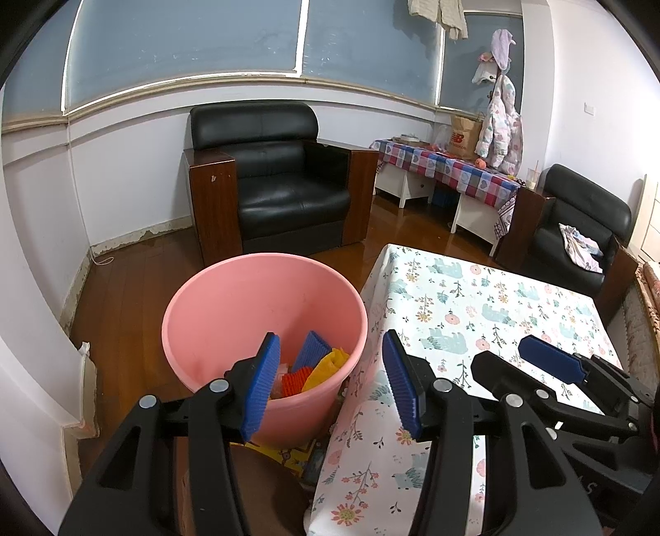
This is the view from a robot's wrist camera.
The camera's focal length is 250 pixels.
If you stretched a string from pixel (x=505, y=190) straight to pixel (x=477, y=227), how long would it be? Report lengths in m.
Estimated: 0.364 m.
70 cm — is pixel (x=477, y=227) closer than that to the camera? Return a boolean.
false
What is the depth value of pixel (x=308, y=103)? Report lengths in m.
It's 1.506 m away.
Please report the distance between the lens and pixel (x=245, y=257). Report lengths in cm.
About 33.4 cm from the camera.
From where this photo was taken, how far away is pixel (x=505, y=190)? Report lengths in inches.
It's roughly 48.8 in from the lens.
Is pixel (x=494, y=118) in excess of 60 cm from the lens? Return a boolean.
true
